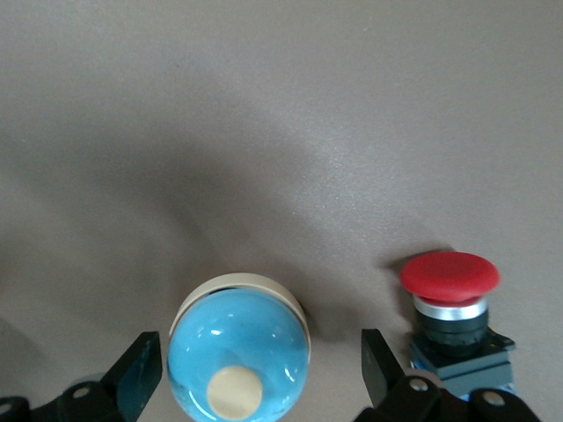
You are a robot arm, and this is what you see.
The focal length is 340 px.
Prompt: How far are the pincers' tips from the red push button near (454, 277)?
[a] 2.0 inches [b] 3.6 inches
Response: b

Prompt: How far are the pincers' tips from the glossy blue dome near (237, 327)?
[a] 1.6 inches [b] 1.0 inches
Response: a

